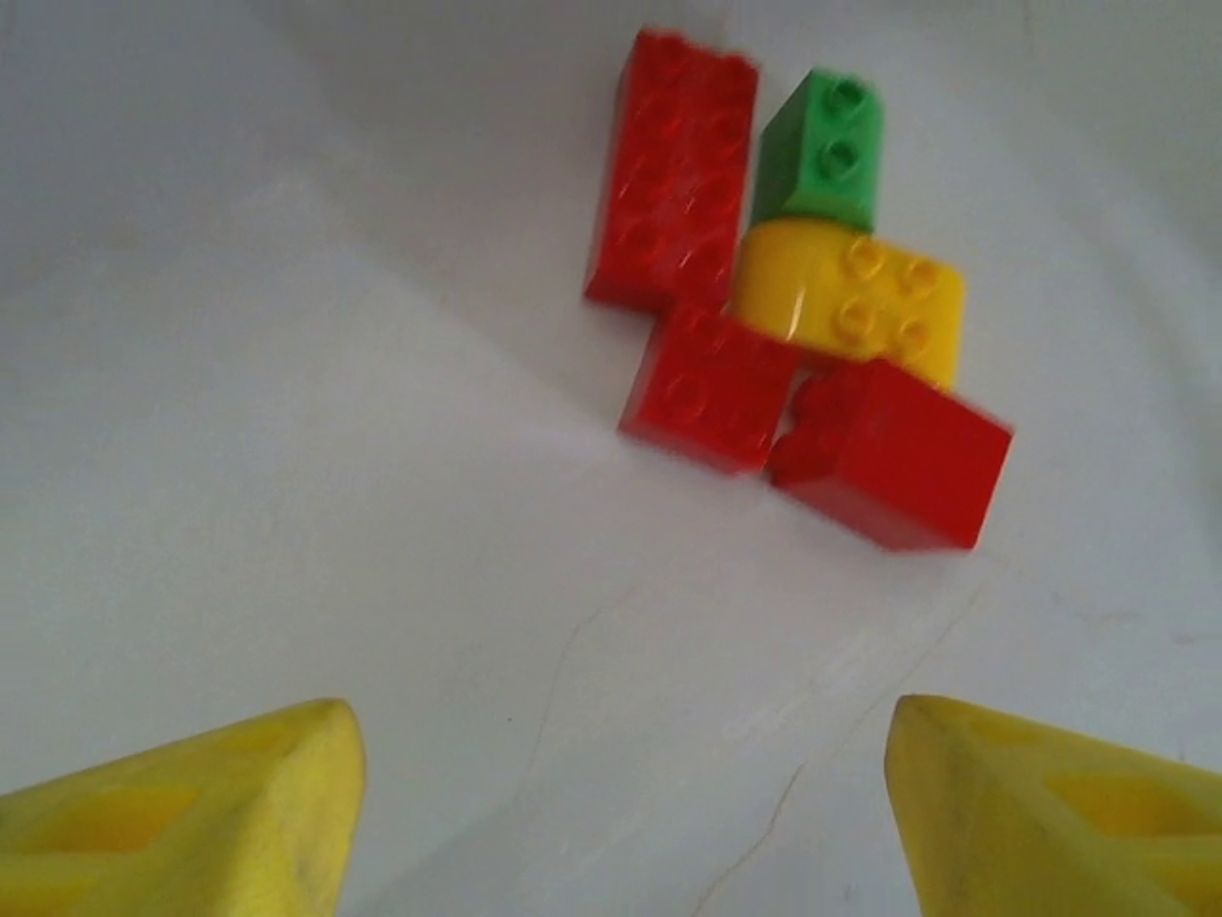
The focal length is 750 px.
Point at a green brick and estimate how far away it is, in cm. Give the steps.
Location: (821, 144)
Edge pixels: (813, 214), (827, 72)
Span in the image = sqrt((827 - 813)^2 + (214 - 72)^2) = 143 px
Physical span: about 3.4 cm
Depth = focal length * physical span / span in the image = 750 * 3.4 / 143 = 17.8 cm
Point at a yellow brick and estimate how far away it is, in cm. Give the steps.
Location: (825, 287)
Edge pixels: (836, 356), (868, 238)
Span in the image = sqrt((868 - 836)^2 + (356 - 238)^2) = 122 px
Physical span: about 3.1 cm
Depth = focal length * physical span / span in the image = 750 * 3.1 / 122 = 19.1 cm
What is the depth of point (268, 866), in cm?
7.2
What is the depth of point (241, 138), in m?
0.17
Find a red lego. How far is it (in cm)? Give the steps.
Location: (680, 148)
Edge pixels: (653, 313), (698, 47)
Span in the image = sqrt((698 - 653)^2 + (313 - 47)^2) = 270 px
Physical span: about 6.5 cm
Depth = focal length * physical span / span in the image = 750 * 6.5 / 270 = 18.1 cm
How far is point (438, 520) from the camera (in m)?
0.17
